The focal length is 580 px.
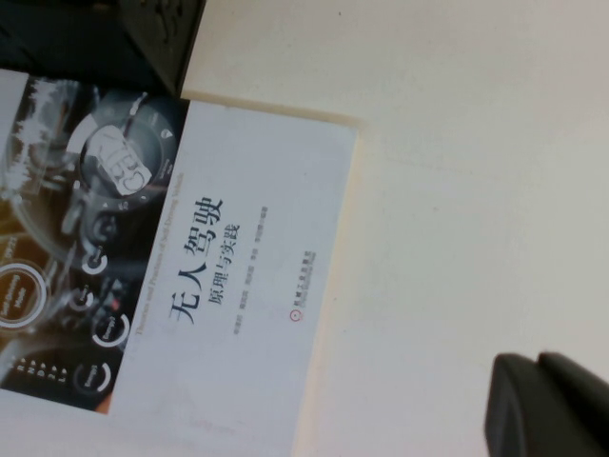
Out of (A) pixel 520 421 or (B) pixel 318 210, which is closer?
(A) pixel 520 421

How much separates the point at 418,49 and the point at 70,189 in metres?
0.228

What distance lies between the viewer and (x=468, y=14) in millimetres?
361

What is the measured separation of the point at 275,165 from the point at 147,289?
0.103m

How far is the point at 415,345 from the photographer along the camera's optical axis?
320 millimetres

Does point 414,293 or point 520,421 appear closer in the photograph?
point 520,421

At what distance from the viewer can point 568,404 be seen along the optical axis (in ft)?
0.305

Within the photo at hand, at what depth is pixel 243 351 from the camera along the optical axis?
1.045 feet

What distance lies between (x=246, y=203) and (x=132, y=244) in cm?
7.1

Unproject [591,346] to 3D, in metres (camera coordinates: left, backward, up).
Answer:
(-0.155, -0.313, -0.056)

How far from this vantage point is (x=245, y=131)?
0.348 m

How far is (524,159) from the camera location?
1.109ft

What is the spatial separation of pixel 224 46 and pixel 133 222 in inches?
5.00

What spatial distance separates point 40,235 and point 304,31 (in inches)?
8.03

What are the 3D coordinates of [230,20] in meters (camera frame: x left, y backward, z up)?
(0.046, -0.374, 0.142)

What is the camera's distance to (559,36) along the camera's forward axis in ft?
1.159

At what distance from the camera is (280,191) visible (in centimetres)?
33.6

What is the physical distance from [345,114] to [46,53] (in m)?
0.178

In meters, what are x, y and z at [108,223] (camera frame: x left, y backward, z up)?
(0.114, -0.341, 0.011)

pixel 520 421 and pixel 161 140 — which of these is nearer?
pixel 520 421

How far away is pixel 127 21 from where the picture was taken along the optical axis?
286 millimetres
